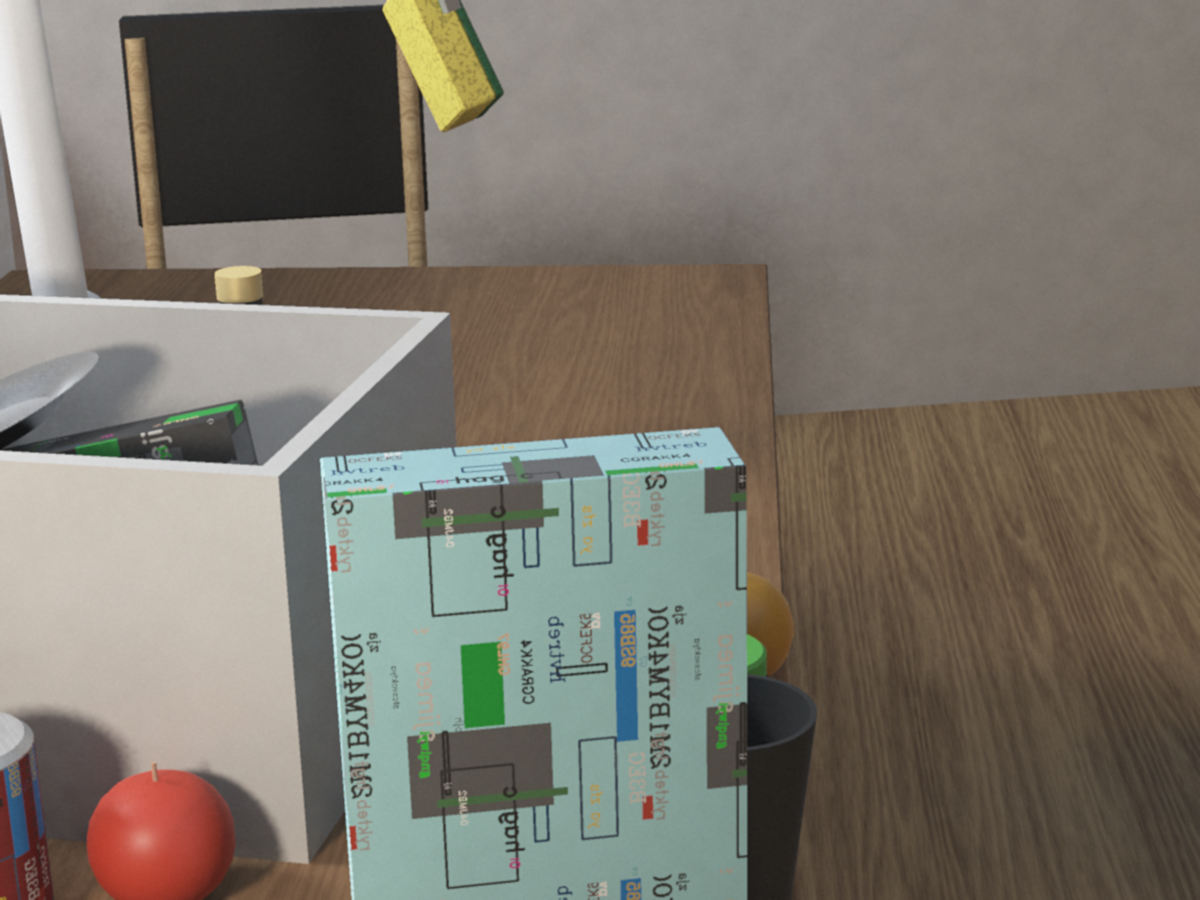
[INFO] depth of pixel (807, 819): 2.55 metres.
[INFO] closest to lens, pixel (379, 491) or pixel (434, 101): Pixel (379, 491).
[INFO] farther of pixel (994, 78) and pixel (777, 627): Pixel (994, 78).
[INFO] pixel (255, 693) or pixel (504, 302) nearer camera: Pixel (255, 693).
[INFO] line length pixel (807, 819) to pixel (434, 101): 1.29 metres.
